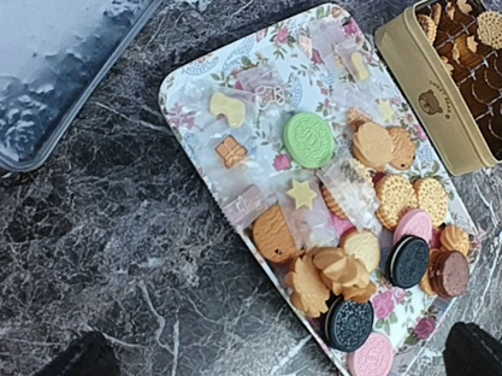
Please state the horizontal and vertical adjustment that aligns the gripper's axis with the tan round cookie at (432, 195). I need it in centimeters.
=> right 14.4, then down 11.1
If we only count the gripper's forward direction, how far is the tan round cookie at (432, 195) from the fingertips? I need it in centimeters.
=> 24.9
